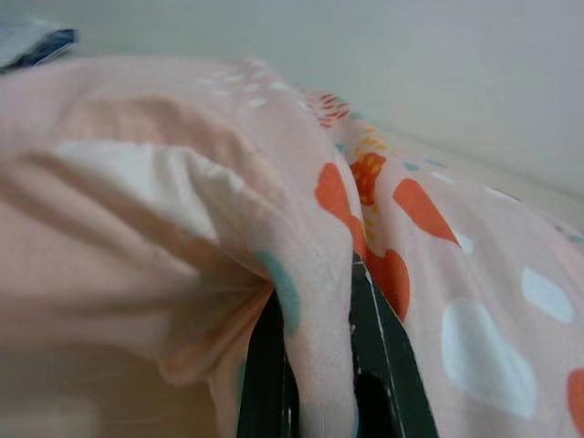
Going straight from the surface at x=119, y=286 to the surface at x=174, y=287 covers 14 millimetres.
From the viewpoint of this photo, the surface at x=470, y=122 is 856 millimetres away.
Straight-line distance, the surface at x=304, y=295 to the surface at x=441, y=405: 51 millimetres.
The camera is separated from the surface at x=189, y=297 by 98 millimetres.
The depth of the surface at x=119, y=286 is 97 millimetres.
